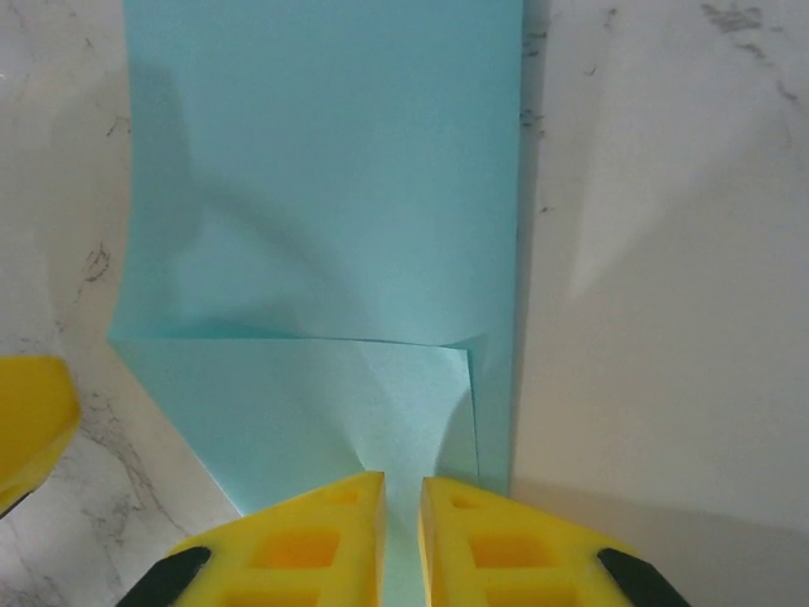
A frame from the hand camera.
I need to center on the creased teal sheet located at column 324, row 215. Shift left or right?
Left.
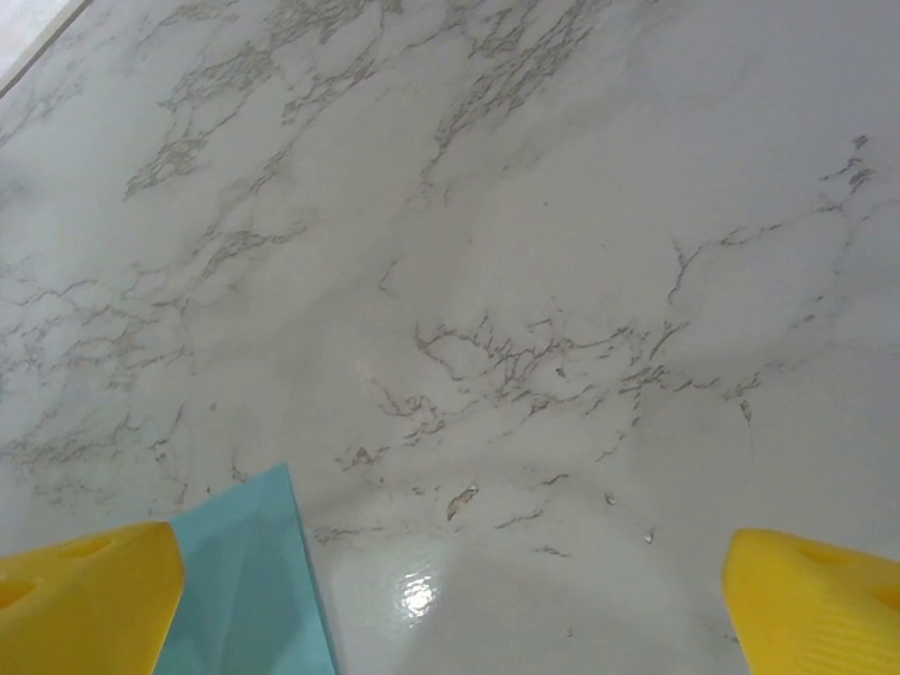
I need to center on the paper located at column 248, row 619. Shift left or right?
Left.
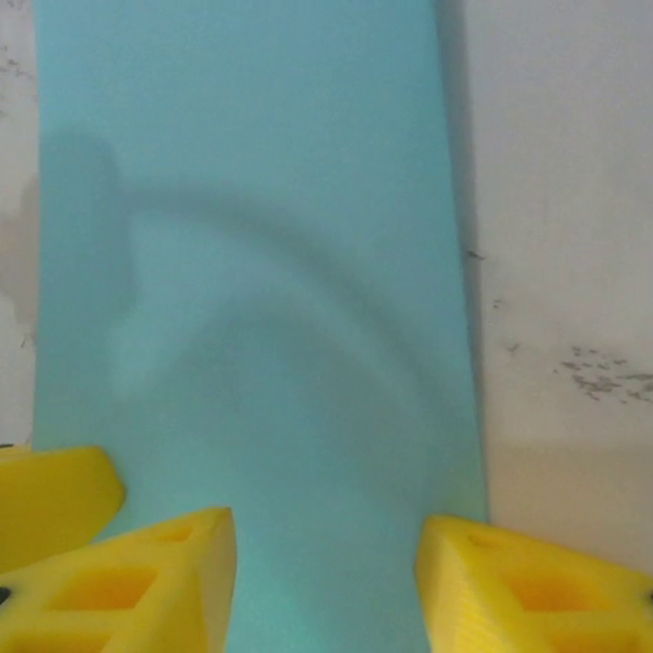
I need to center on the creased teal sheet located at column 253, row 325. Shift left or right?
Left.
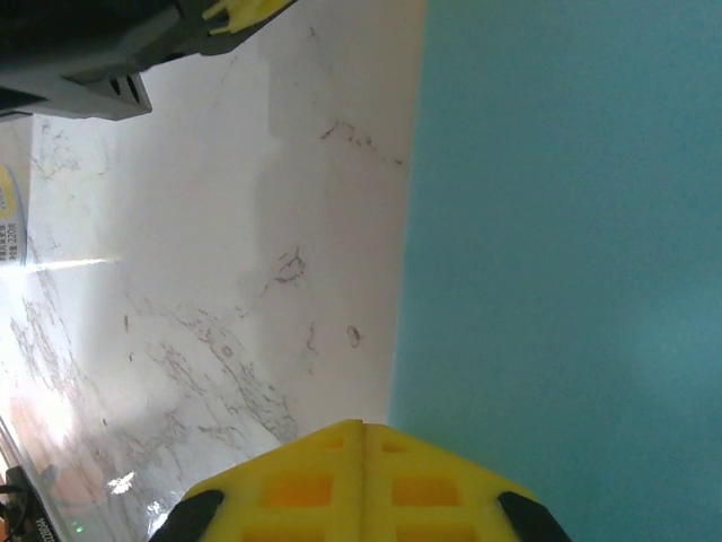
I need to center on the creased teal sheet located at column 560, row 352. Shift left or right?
Right.
